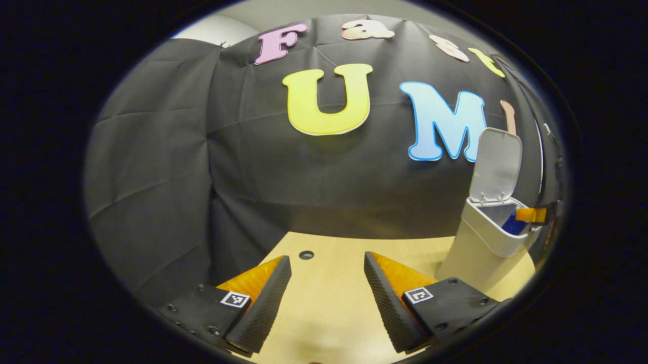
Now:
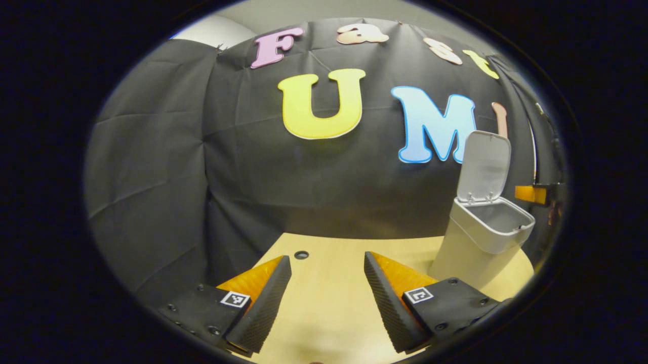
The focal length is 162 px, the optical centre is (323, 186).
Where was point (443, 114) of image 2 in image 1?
[453, 111]
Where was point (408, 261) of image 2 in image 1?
[416, 262]
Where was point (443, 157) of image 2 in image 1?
[454, 155]
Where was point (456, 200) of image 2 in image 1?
[469, 200]
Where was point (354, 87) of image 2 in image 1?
[361, 82]
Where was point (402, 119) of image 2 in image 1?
[412, 115]
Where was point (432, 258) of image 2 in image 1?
[440, 259]
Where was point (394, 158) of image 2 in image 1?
[403, 155]
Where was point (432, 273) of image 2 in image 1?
[439, 275]
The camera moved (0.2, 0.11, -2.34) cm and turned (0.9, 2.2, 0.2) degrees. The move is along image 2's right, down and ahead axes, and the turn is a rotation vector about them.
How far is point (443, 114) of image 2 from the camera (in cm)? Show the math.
Match in image 1: (453, 111)
Lens distortion: too large to triangulate
Depth ≈ 45.0 cm
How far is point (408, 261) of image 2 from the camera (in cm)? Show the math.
Match in image 1: (416, 262)
Lens distortion: too large to triangulate
Depth ≈ 49.7 cm
